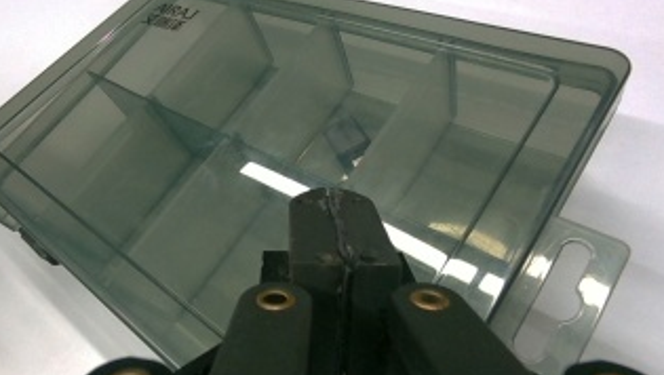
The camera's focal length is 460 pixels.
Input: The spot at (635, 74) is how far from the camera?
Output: 17.9 cm
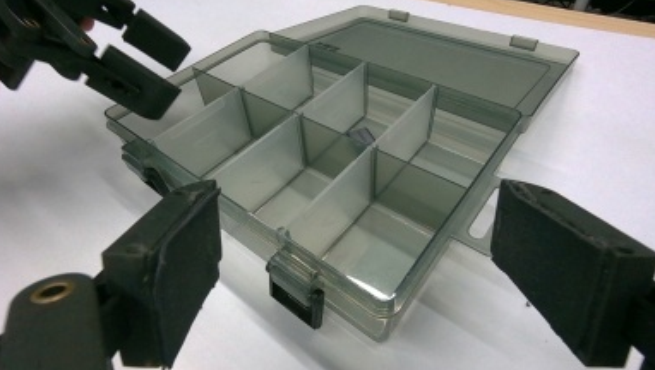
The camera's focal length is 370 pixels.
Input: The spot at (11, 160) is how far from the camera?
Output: 25.9 cm
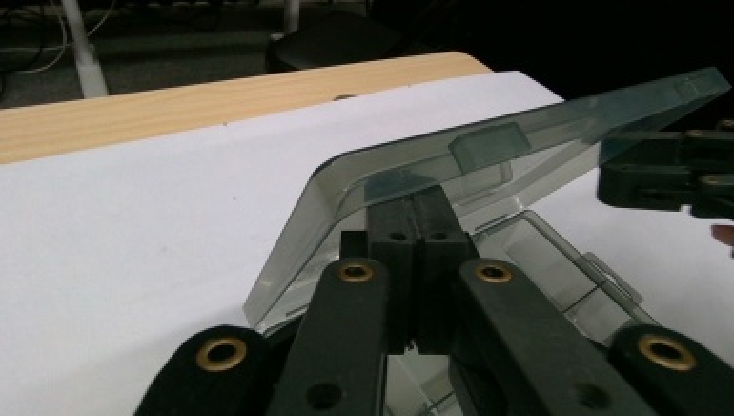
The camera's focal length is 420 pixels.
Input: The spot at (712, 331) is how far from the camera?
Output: 29.2 cm
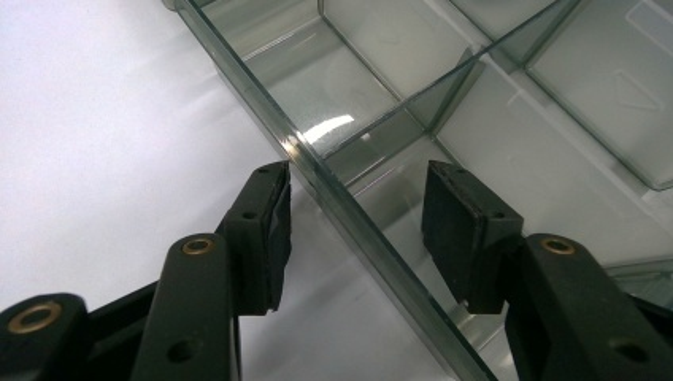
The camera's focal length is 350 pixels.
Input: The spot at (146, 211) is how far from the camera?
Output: 10.9 cm
